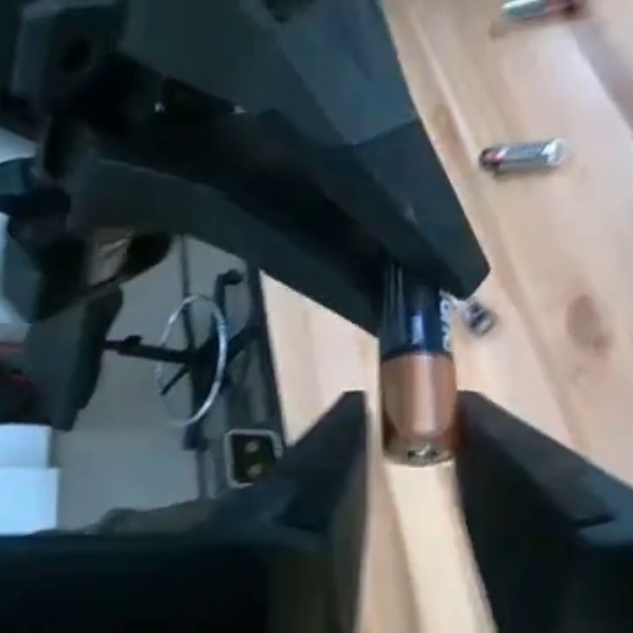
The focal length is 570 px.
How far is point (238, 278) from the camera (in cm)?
212.2
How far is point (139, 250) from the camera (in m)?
0.18
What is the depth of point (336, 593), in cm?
6.6
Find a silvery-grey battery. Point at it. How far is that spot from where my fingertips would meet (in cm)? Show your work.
Where the fingertips would meet: at (417, 413), depth ≈ 10.9 cm
Silvery-grey battery: at (517, 157), depth ≈ 34.0 cm
Forward = object depth - fingertip depth = 34.0 - 10.9 = 23.1 cm
Right of the fingertips ≈ 8.2 cm
Down from the fingertips ≈ -11.3 cm
Distance = √(forward² + right² + down²) = √(23.1² + 8.2² + (-11.3)²) = 27.0 cm
